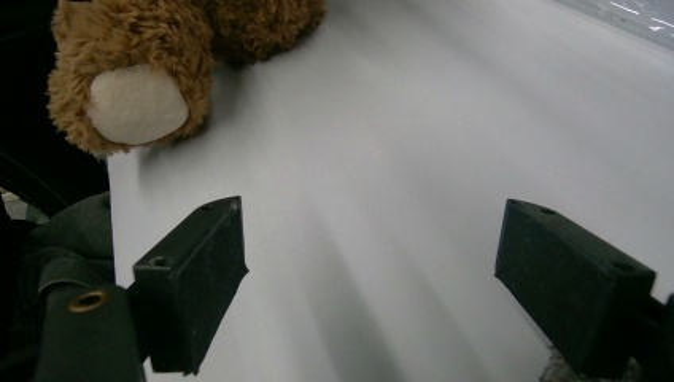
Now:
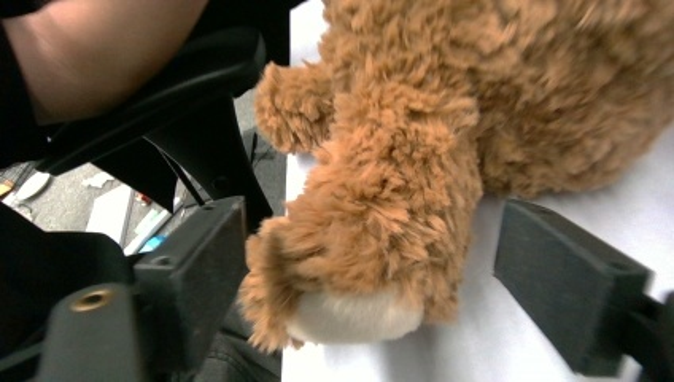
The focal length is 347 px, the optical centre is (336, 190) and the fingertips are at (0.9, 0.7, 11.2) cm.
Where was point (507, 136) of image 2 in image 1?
[220, 2]
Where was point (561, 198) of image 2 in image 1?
[282, 54]
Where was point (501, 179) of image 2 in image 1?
[234, 39]
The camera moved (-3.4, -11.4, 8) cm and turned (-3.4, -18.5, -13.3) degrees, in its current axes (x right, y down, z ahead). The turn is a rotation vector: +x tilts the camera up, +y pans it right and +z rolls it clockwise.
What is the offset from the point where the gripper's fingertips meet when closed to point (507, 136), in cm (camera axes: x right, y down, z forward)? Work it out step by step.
Match in image 1: (220, 2)
Lens distortion: small
Without the rotation = (220, 2) rotated by (3.4, 18.5, 13.3) degrees = (381, -28)
Shift in y = -28 - 136 = -164 px
Pixels from centre = -28 - 190 = -218 px
Depth = (focal length · move down - pixels from centre · move ahead) / shift = (347 · (-11.4) - (-218) · 8) / (-164) = (-3955.8 - (-1744)) / (-164) = -2211.8 / (-164) = 13.5 cm
Right of the camera = (x - centre x) · depth / focal length = (507 - 336) · 13.5 / 347 = 6.7 cm
Down from the camera = (y - centre y) · depth / focal length = (136 - 190) · 13.5 / 347 = -2.1 cm
From the fingertips = (right, down, depth) - fingertips = (6.7, -2.1, 13.5) - (0.9, 0.7, 11.2) = (5.8, -2.8, 2.3) cm
Between the fingers? no
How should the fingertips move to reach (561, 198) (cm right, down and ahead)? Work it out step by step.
Match in image 1: (282, 54)
Lens distortion: small
Without the rotation = (282, 54) rotated by (3.4, 18.5, 13.3) degrees = (431, 31)
Shift in y = 31 - 198 = -167 px
Pixels from centre = 31 - 190 = -159 px
Depth = (focal length · move down - pixels from centre · move ahead) / shift = (347 · (-11.4) - (-159) · 8) / (-167) = (-3955.8 - (-1272)) / (-167) = -2683.8 / (-167) = 16.1 cm
Right of the camera ≈ 10.6 cm
Down from the camera ≈ 0.3 cm
From the fingertips = (right, down, depth) - fingertips = (10.6, 0.3, 16.1) - (0.9, 0.7, 11.2) = (9.7, -0.4, 4.9) cm
Between the fingers? no
